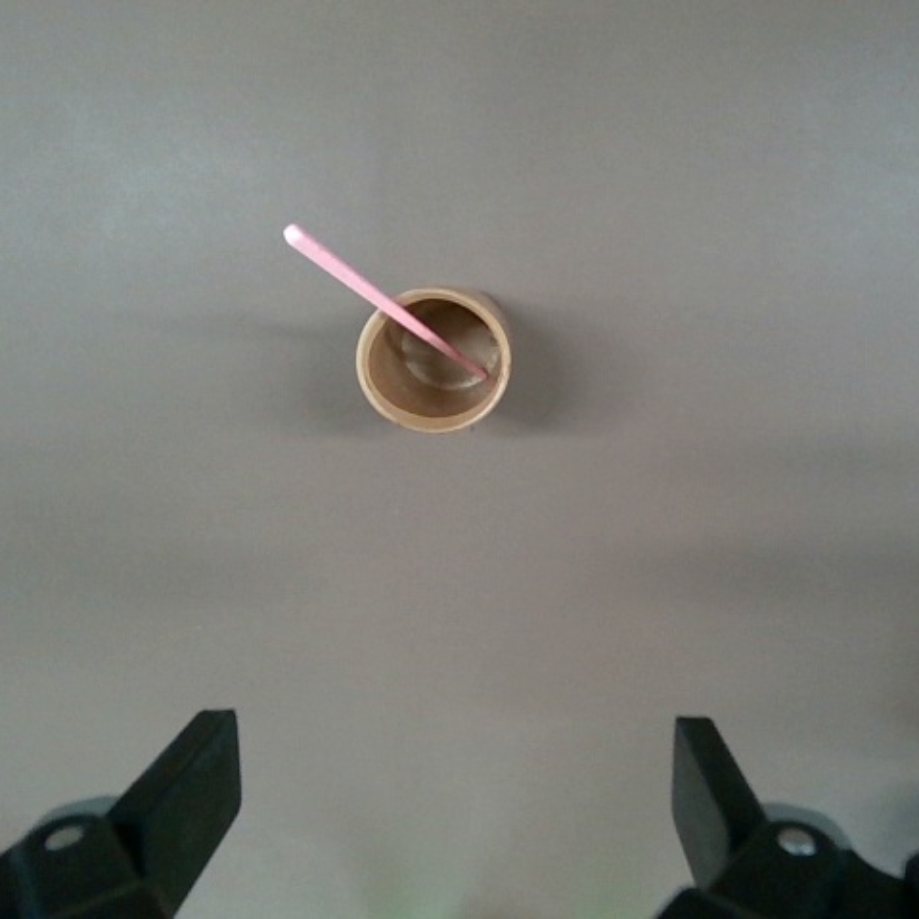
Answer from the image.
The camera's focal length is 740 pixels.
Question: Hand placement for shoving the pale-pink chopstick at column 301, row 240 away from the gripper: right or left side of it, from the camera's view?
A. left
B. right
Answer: B.

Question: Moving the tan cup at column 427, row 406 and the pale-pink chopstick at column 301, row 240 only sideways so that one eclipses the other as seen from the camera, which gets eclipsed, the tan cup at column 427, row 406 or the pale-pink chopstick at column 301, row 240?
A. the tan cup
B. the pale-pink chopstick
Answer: A.

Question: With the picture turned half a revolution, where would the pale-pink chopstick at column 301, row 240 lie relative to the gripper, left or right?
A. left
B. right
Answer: B.

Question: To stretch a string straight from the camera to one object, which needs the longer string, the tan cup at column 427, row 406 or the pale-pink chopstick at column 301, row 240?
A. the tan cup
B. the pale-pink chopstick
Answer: A.

